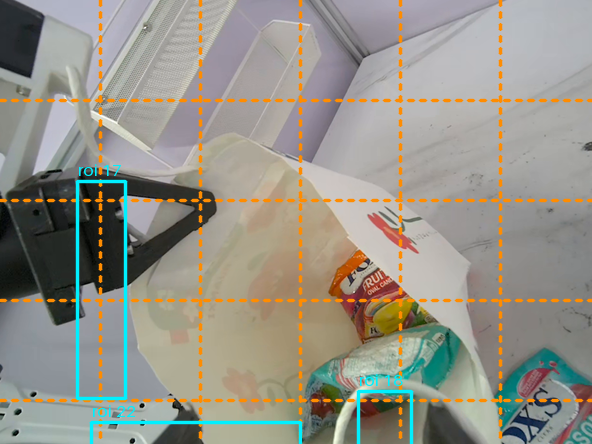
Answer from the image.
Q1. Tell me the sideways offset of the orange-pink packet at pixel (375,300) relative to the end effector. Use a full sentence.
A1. The side-to-side move that centers the gripper on the orange-pink packet at pixel (375,300) is 8.2 centimeters to the right.

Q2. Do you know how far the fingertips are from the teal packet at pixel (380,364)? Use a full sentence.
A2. The teal packet at pixel (380,364) lies roughly 15.0 centimeters from the fingertips.

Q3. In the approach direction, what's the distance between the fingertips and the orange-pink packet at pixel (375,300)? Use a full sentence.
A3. Along the tool axis, the orange-pink packet at pixel (375,300) sits beyond the tool tip by 23.9 centimeters.

